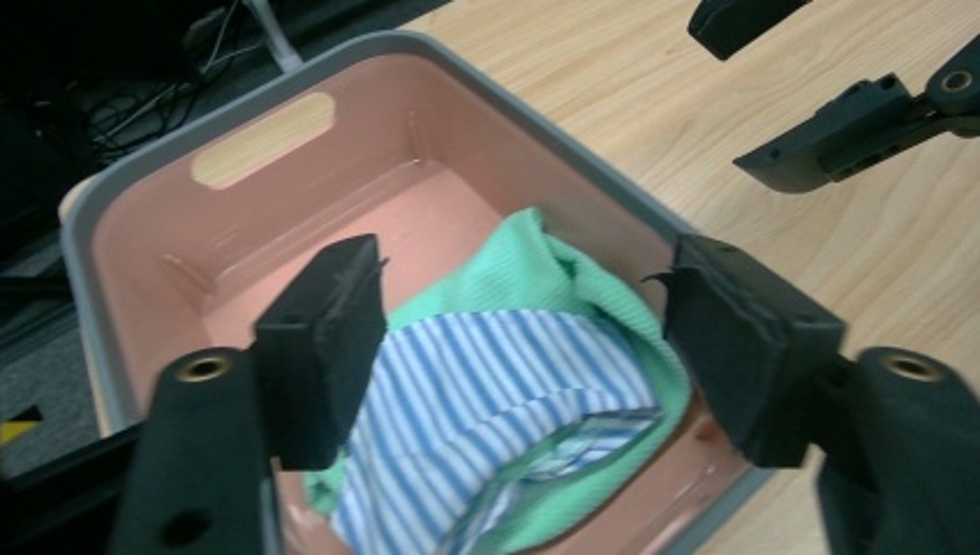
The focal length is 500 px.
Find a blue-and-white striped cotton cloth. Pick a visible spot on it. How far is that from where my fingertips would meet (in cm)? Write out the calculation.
Where the fingertips would meet: at (534, 286), depth ≈ 11.2 cm
Blue-and-white striped cotton cloth: at (488, 378), depth ≈ 21.9 cm
Ahead = object depth − fingertip depth = 21.9 − 11.2 = 10.7 cm
Right of the fingertips ≈ -1.0 cm
Down from the fingertips ≈ 4.2 cm
Total distance = √(ahead² + right² + down²) = √(10.7² + (-1.0)² + 4.2²) = 11.5 cm
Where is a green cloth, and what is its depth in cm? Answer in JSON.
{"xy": [525, 271], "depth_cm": 24.4}
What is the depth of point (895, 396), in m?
0.062
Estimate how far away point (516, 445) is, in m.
0.192
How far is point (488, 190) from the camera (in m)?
0.294
